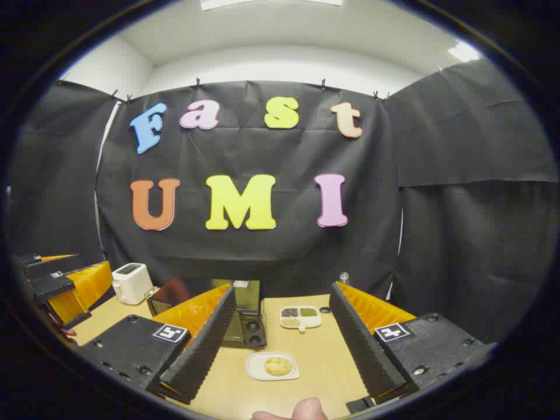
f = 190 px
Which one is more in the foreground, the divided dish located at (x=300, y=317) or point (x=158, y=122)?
The divided dish located at (x=300, y=317).

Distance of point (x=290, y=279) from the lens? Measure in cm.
91.9 centimetres.

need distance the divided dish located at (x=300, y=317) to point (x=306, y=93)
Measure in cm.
135.2 centimetres.

